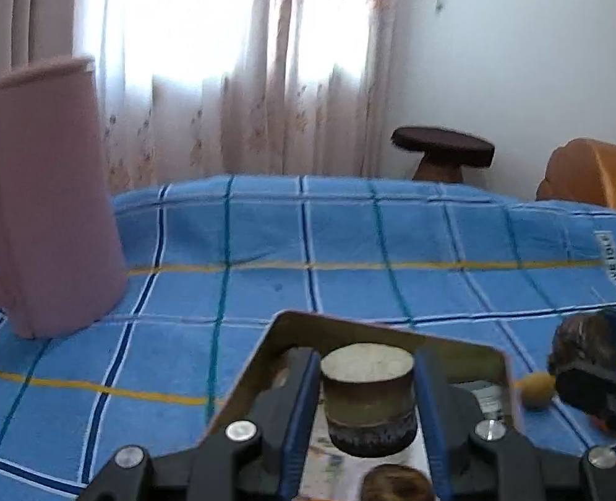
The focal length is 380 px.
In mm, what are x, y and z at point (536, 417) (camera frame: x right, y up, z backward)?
(151, -114, -203)

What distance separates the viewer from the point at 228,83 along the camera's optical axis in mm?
1247

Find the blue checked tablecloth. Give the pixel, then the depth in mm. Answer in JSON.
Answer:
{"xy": [377, 237], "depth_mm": 379}

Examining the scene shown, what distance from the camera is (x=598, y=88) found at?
5.669 ft

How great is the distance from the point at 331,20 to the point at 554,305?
1816mm

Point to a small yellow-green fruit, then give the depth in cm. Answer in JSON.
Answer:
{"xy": [537, 388], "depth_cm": 20.7}

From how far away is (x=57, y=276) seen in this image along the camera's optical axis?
0.26 m

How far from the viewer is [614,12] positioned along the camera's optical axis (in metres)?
1.44

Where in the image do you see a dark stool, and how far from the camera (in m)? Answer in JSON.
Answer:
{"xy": [442, 149], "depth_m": 1.900}

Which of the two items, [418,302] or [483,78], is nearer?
[418,302]

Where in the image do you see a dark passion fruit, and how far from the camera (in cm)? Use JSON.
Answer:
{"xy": [397, 500], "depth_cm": 14.3}

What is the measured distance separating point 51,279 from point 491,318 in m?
0.37

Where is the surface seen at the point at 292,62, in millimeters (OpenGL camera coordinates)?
(-85, 779, -1444)

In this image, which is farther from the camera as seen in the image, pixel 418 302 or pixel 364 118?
pixel 364 118

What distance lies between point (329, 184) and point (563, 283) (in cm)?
28.3

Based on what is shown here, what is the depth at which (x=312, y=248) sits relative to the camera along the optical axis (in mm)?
372

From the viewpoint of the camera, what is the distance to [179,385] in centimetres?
23.3

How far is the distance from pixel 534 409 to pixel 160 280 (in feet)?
1.09

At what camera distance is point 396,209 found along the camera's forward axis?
0.39 metres

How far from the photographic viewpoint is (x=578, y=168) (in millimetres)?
1313

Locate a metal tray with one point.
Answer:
(375,337)

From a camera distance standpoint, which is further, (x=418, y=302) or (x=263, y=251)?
(x=263, y=251)

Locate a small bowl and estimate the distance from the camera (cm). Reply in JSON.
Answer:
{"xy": [369, 397], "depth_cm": 10.8}
